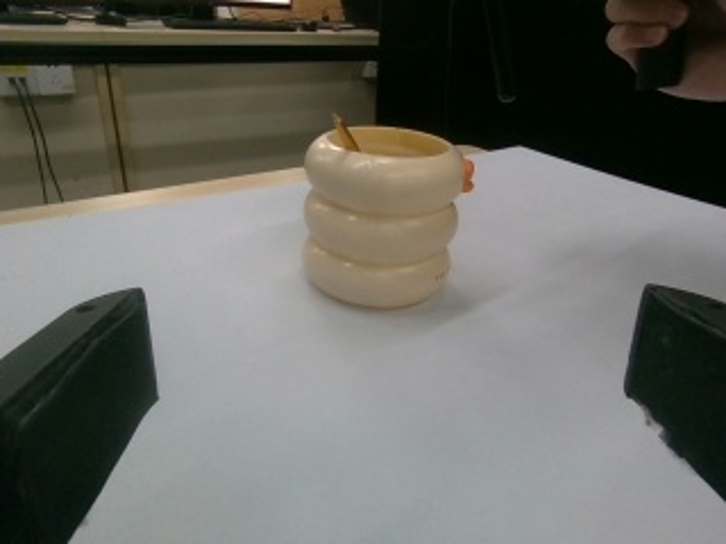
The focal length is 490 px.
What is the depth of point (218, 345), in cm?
27.9
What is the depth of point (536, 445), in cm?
22.7
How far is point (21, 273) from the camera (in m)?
0.333
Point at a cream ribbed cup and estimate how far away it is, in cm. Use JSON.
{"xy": [382, 216], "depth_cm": 28.8}
